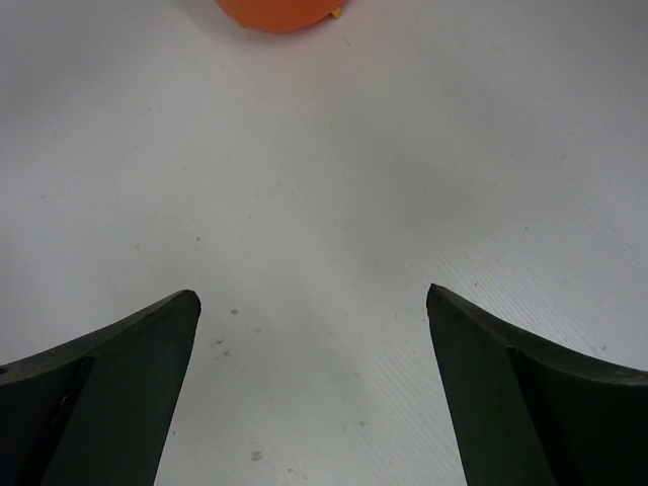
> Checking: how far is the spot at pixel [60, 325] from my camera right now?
Roughly 340 mm from the viewpoint.
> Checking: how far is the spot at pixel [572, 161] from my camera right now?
Roughly 304 mm from the viewpoint.
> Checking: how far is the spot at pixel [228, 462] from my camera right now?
Roughly 297 mm from the viewpoint.
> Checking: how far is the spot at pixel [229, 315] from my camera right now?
Roughly 320 mm from the viewpoint.
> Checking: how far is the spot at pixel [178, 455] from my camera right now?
Roughly 303 mm from the viewpoint.
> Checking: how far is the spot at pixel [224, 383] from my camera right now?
Roughly 309 mm from the viewpoint.
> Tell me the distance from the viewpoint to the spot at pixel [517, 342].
The spot at pixel [517, 342] sits about 91 mm away.
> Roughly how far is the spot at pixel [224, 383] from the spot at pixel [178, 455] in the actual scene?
roughly 64 mm
